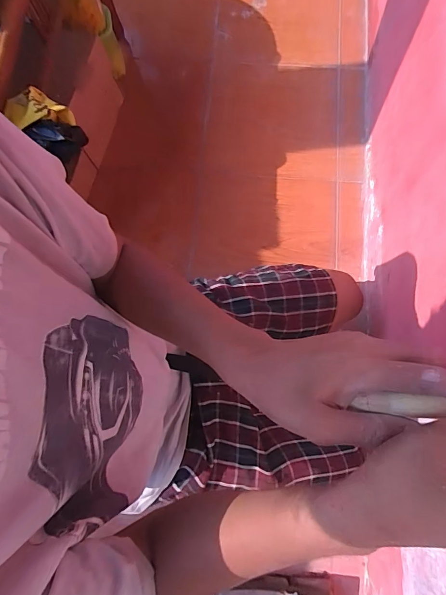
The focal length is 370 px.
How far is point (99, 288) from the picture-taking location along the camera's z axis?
0.40m

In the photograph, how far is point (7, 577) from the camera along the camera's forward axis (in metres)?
0.25

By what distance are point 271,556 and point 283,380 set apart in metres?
0.12

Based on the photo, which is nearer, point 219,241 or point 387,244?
point 387,244

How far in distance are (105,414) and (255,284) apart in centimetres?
38.7

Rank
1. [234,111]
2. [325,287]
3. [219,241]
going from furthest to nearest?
[234,111]
[219,241]
[325,287]

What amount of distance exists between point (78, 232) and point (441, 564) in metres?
0.60

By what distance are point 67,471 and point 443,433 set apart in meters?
0.28

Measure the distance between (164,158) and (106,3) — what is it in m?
0.46

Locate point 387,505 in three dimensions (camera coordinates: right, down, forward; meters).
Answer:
(0.090, 0.112, 0.190)

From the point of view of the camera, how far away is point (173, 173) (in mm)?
1135

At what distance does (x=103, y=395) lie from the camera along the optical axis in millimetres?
372

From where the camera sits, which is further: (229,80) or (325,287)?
(229,80)

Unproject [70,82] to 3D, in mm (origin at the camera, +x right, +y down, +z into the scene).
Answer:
(-375, -539, 958)

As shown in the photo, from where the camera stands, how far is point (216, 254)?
102.0cm

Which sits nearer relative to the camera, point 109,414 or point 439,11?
point 109,414

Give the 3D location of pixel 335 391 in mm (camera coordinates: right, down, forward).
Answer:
(73, 60, 226)

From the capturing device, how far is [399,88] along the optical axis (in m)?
0.79

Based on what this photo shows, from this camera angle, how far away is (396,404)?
0.22 metres

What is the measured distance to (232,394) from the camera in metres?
0.59

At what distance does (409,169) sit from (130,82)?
99.6 cm

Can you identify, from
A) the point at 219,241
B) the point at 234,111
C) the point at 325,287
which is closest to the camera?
the point at 325,287

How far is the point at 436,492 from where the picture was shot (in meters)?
0.17
